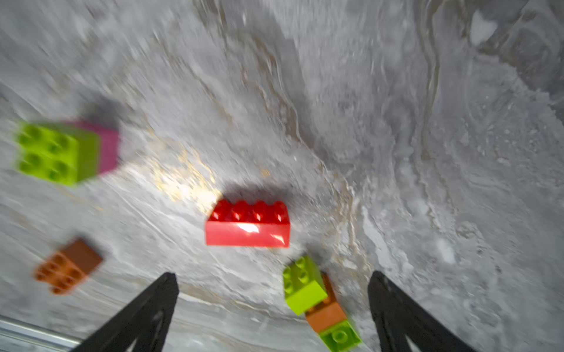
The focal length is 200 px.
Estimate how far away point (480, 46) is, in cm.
15.0
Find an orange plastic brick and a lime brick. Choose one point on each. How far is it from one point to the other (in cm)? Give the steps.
Orange plastic brick: at (71, 264), depth ≈ 17.3 cm
Lime brick: at (304, 287), depth ≈ 16.5 cm
Difference in the image plane ≈ 20.4 cm
Depth difference = 17.3 − 16.5 = 0.8 cm
Total distance = √(difference in the image plane² + depth difference²) = √(20.4² + 0.8²) = 20.4 cm
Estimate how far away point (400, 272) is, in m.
0.200
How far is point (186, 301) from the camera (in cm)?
20.3
